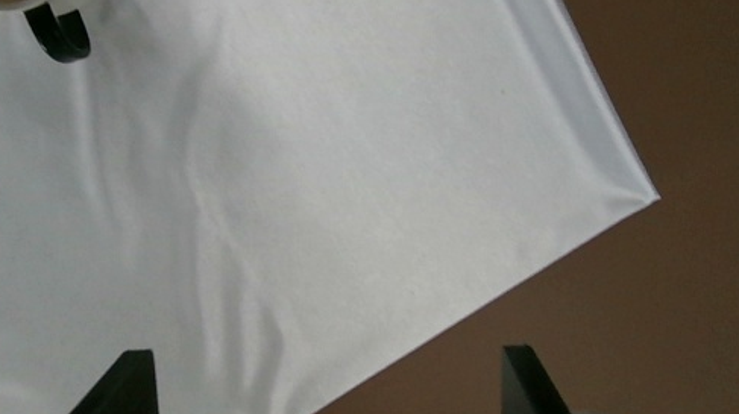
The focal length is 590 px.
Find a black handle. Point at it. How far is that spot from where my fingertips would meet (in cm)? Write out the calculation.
Where the fingertips would meet: pixel (330, 355), depth ≈ 16.4 cm
Black handle: pixel (59, 34), depth ≈ 36.7 cm
Ahead = object depth - fingertip depth = 36.7 - 16.4 = 20.3 cm
Right of the fingertips ≈ -18.4 cm
Down from the fingertips ≈ -12.8 cm
Distance = √(ahead² + right² + down²) = √(20.3² + (-18.4)² + (-12.8)²) = 30.2 cm
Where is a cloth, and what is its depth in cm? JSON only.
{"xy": [337, 125], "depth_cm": 46.2}
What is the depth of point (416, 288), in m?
0.487
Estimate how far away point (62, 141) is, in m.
0.432
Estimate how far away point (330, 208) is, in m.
0.468
